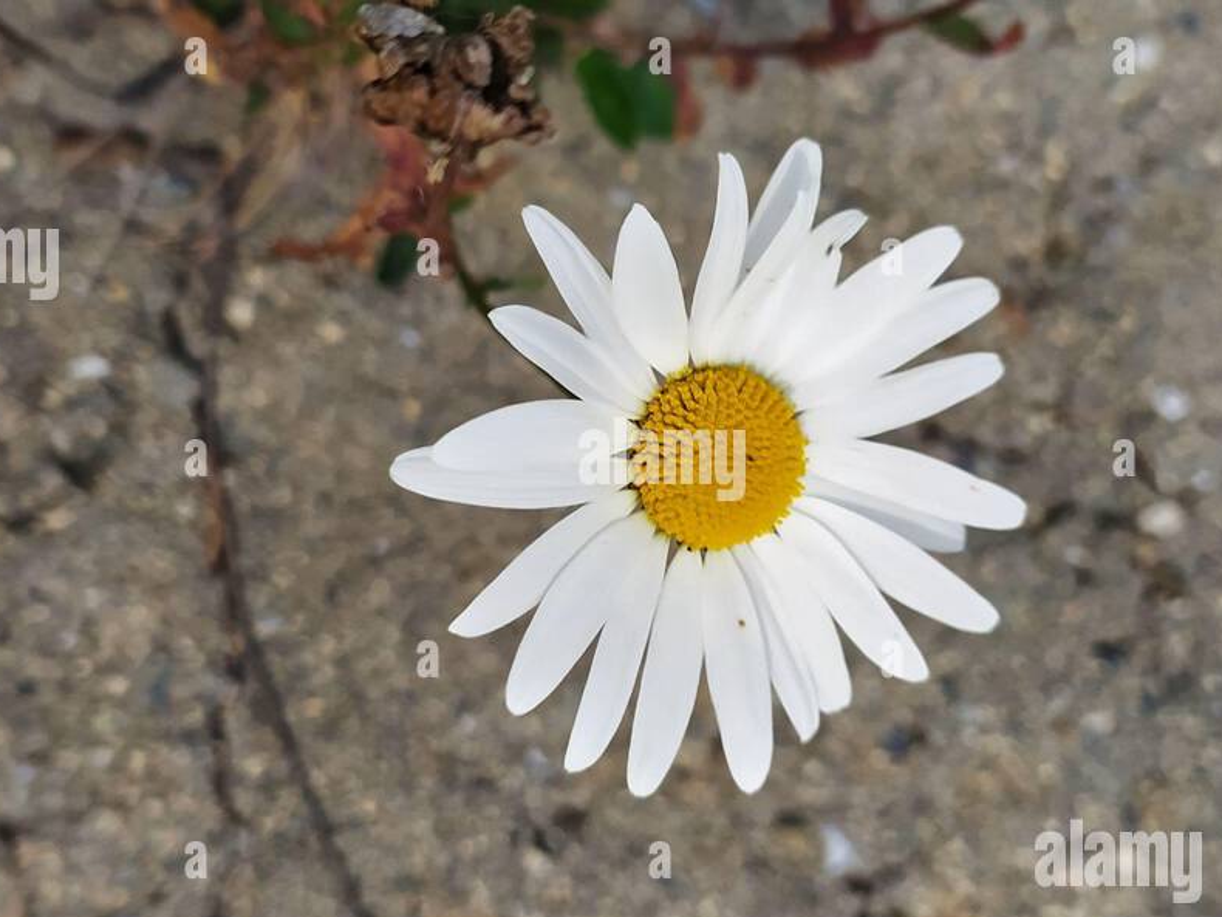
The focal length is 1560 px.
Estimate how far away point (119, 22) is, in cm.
16.1
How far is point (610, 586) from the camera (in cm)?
12.5
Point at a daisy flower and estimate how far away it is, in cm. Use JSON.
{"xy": [729, 473], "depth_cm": 12.2}
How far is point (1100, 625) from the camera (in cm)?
17.0
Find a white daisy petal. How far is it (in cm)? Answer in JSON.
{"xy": [669, 676], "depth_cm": 12.8}
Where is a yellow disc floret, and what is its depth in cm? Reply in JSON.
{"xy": [716, 456], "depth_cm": 12.3}
